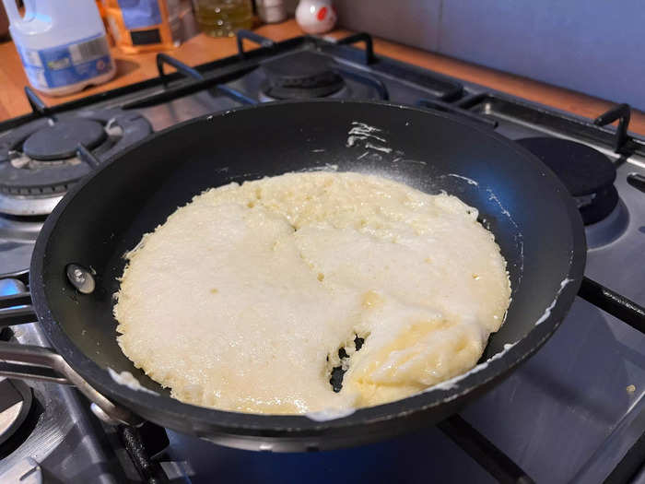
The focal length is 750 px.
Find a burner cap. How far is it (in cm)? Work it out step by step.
Position in the image: (580, 173)
Edges: (527, 137), (614, 207)
Apparent size = √((614 - 527)² + (207 - 137)²) = 112 px
Real size ≈ 7.2 cm
Distance = focal length × real size / apparent size = 750 × 7.2 / 112 = 48.2 cm
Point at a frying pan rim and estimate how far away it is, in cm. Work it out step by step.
Position in the image: (301, 422)
Edges: (52, 344), (578, 289)
Apparent size = √((578 - 52)² + (344 - 289)²) = 529 px
Real size ≈ 22.5 cm
Distance = focal length × real size / apparent size = 750 × 22.5 / 529 = 31.9 cm
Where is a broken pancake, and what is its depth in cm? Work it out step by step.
Position in the image: (310, 294)
Edges: (114, 311), (507, 277)
Apparent size = √((507 - 114)² + (311 - 277)²) = 394 px
Real size ≈ 23.1 cm
Distance = focal length × real size / apparent size = 750 × 23.1 / 394 = 44.0 cm
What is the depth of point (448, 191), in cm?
51.0
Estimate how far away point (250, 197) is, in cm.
51.8
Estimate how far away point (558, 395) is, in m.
0.399
